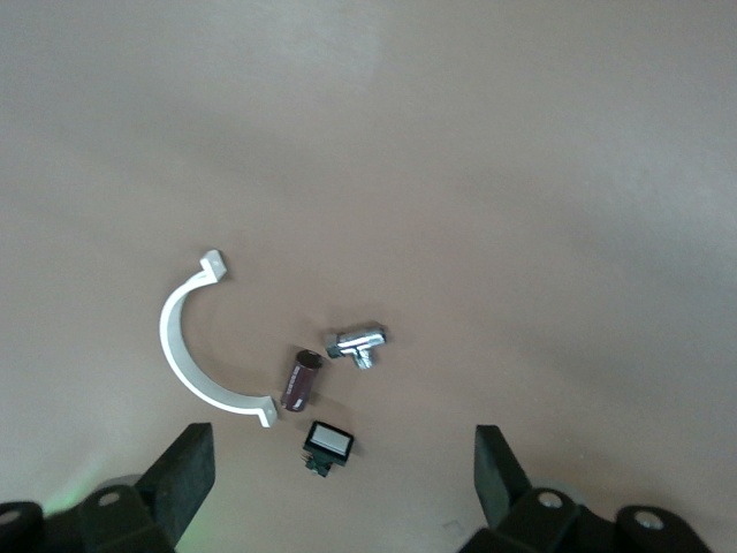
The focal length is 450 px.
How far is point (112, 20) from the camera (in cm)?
38.3
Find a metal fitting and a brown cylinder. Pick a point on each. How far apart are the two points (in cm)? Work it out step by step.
Metal fitting: pixel (354, 342), depth ~ 43.5 cm
Brown cylinder: pixel (308, 362), depth ~ 45.3 cm
Offset in the image plane ~ 5.2 cm
Depth offset = 45.3 - 43.5 = 1.8 cm
Distance = sqrt(offset in the image plane**2 + depth offset**2) = sqrt(5.2**2 + 1.8**2) = 5.5 cm
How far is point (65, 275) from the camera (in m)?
0.488
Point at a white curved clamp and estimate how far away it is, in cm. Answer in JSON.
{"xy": [209, 391], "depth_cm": 49.3}
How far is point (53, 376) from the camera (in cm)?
54.5
